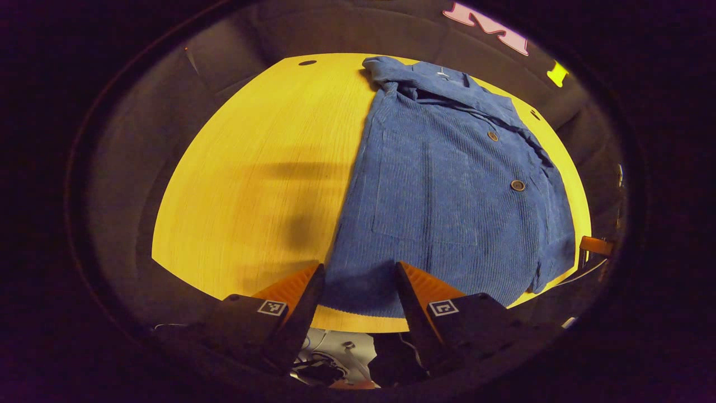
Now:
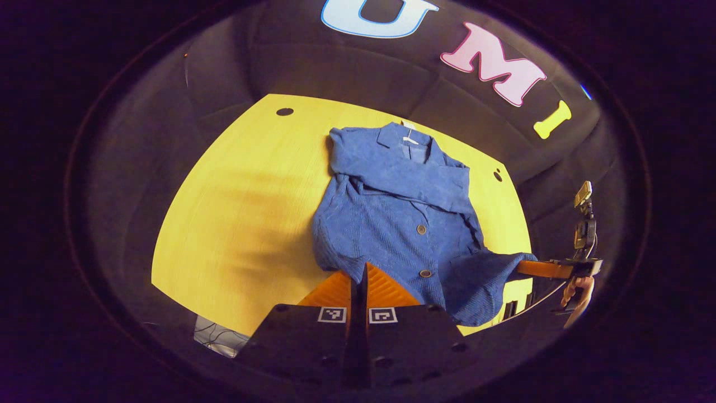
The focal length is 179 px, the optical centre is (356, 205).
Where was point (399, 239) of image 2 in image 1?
[476, 143]
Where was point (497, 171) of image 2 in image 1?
[532, 111]
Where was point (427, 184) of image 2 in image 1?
[480, 99]
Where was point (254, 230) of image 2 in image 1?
[285, 144]
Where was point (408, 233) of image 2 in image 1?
[483, 137]
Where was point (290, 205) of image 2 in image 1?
[332, 116]
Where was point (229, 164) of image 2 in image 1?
[252, 103]
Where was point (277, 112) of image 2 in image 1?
[299, 64]
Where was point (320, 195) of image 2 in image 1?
[368, 104]
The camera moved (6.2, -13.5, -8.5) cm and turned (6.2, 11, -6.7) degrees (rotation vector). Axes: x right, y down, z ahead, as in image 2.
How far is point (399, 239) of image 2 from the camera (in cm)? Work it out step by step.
Match in image 1: (476, 143)
Lens distortion: too large to triangulate
Depth by eye ≈ 33.4 cm
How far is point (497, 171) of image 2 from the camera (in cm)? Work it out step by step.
Match in image 1: (532, 111)
Lens distortion: too large to triangulate
Depth by eye ≈ 60.8 cm
